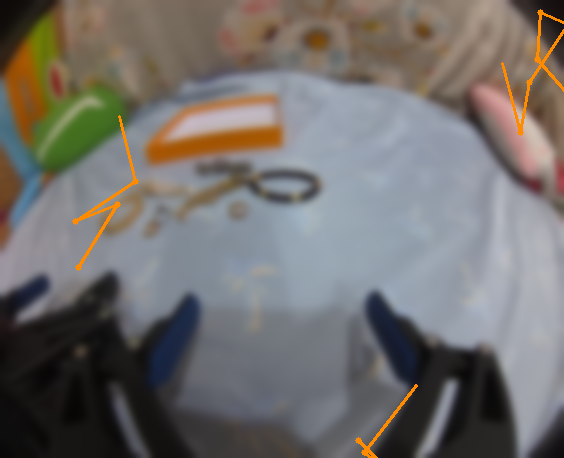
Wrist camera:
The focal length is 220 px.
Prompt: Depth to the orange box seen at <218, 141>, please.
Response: Around 10.7in.

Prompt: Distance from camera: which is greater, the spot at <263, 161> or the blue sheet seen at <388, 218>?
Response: The spot at <263, 161>.

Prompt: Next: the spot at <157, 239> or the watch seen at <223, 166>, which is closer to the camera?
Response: The spot at <157, 239>.

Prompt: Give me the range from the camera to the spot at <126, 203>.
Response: Around 8.6in.

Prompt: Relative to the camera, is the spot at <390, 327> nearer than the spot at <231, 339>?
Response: Yes.

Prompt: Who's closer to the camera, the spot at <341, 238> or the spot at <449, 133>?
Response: The spot at <341, 238>.

